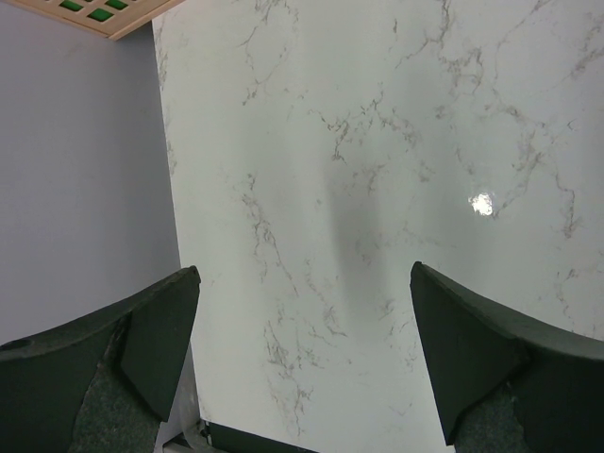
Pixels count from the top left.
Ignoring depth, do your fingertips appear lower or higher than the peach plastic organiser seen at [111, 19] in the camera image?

Lower.

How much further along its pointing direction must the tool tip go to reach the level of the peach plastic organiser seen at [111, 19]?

Around 25.5 cm.

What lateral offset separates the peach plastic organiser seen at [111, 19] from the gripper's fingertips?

Left: 16.4 cm.

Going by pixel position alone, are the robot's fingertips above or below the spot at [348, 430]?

Above.

